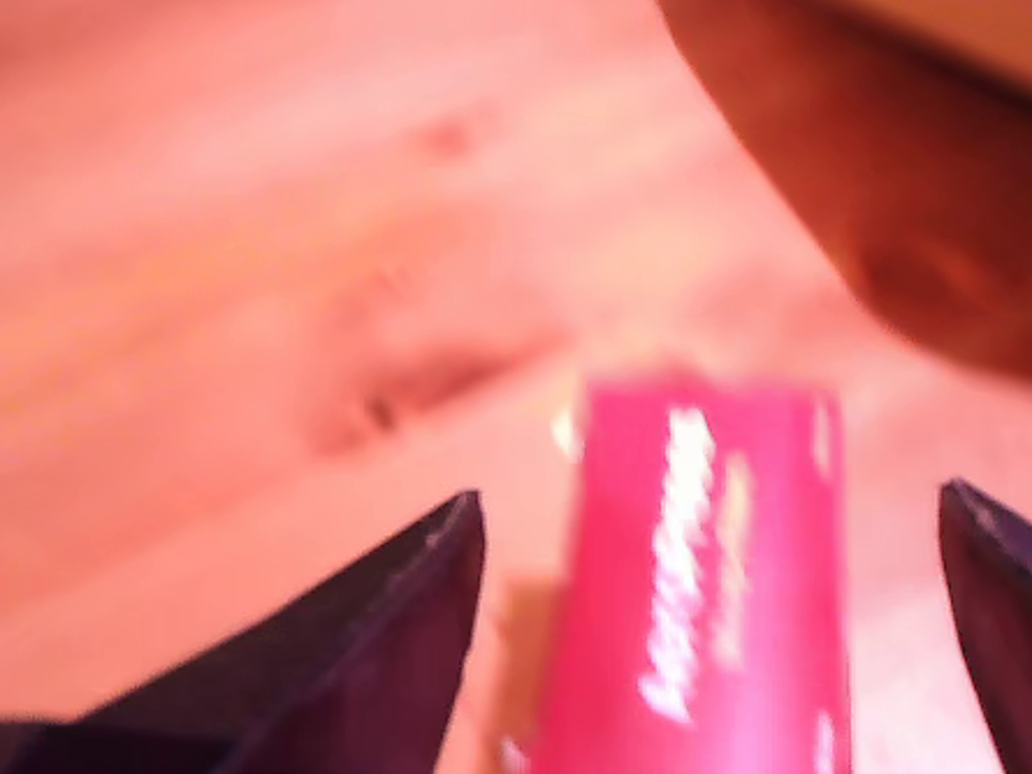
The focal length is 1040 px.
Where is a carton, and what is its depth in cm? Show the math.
Position in the image: (694, 612)
Endpoints: (560, 605), (838, 605)
Span in the image = 838 - 560 = 278 px
True span: about 3.7 cm
Distance = focal length * true span / span in the image = 1040 * 3.7 / 278 = 13.8 cm
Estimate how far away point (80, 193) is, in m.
0.285
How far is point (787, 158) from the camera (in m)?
0.289
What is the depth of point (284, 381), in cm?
24.4
